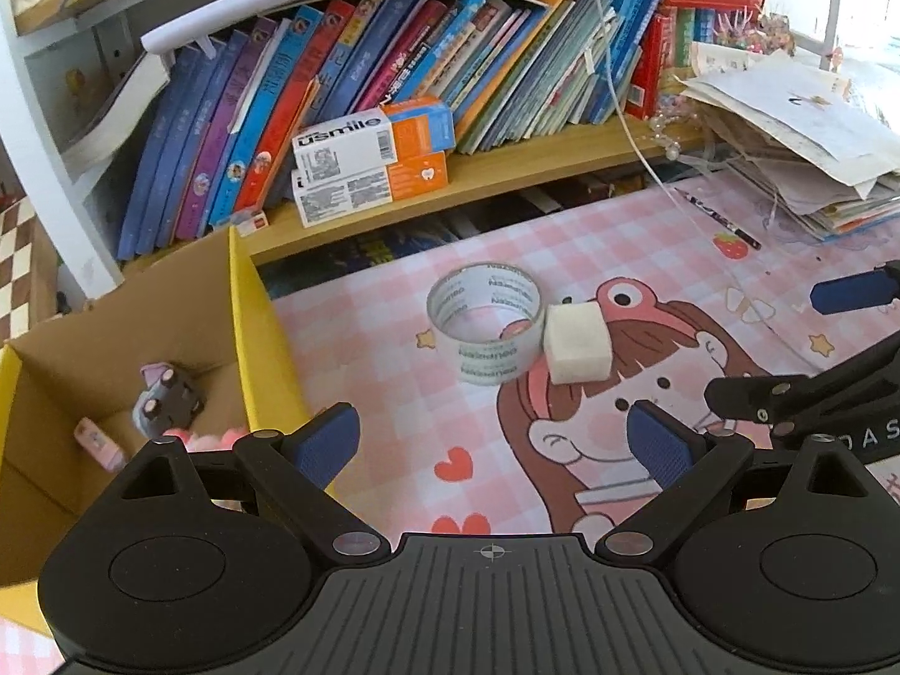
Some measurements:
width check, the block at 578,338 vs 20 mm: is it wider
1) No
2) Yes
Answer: 2) Yes
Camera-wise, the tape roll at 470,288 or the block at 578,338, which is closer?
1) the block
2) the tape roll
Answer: 1) the block
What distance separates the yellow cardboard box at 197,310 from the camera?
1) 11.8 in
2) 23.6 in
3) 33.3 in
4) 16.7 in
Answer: 1) 11.8 in
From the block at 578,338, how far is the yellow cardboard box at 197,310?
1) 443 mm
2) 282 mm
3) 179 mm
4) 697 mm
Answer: 2) 282 mm
